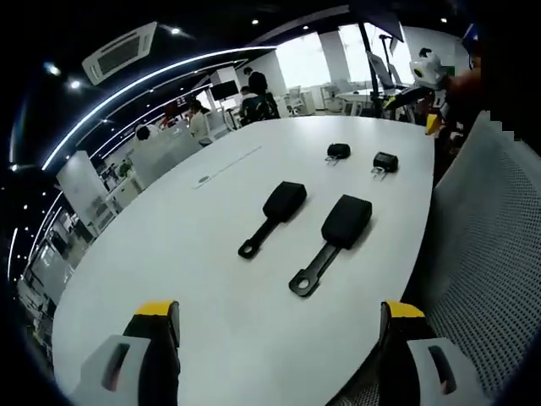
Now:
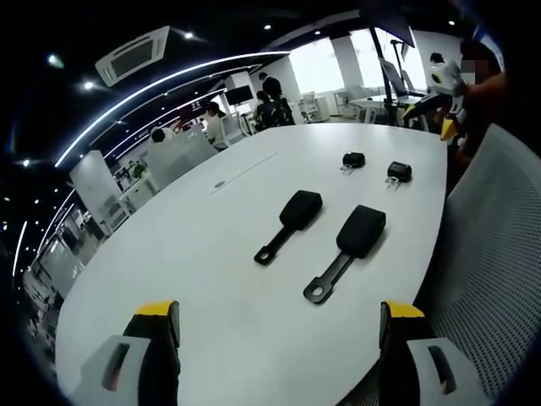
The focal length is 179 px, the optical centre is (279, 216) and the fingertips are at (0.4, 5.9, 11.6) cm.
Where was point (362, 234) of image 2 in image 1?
[348, 224]
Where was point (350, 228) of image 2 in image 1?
[335, 219]
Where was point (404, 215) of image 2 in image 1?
[391, 204]
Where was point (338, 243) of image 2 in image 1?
[323, 234]
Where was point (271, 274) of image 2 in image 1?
[256, 268]
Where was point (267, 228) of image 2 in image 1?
[252, 221]
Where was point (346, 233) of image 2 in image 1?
[331, 223]
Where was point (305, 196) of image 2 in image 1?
[289, 187]
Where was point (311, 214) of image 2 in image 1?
[295, 205]
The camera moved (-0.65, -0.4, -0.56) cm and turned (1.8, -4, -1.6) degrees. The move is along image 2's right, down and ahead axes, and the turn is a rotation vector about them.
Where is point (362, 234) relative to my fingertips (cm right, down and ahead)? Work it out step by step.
In image 1: (348, 224)
Lens distortion: small
Corrected for the turn = (348, 224) rotated by (-1.8, 4, 1.6) degrees = (363, 232)
Parallax in y = 232 − 234 = -2 px, too small to triangulate
Estimated depth ≈ 21.8 cm
Right of the camera ≈ 10.9 cm
Down from the camera ≈ 2.4 cm
Offset = (right, down, depth) − fingertips = (10.9, 2.4, 21.8) − (0.4, 5.9, 11.6) = (10.5, -3.5, 10.2) cm
Between the fingers? no
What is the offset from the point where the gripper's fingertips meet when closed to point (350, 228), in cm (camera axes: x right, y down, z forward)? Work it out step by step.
In image 1: (335, 219)
Lens distortion: small
Corrected for the turn = (335, 219) rotated by (-1.8, 4, 1.6) degrees = (349, 227)
Parallax in x = 349 − 350 = -1 px, too small to triangulate
Estimated depth ≈ 23.3 cm
Right of the camera ≈ 9.7 cm
Down from the camera ≈ 1.8 cm
Offset = (right, down, depth) − fingertips = (9.7, 1.8, 23.3) − (0.4, 5.9, 11.6) = (9.3, -4.1, 11.7) cm
Between the fingers? no
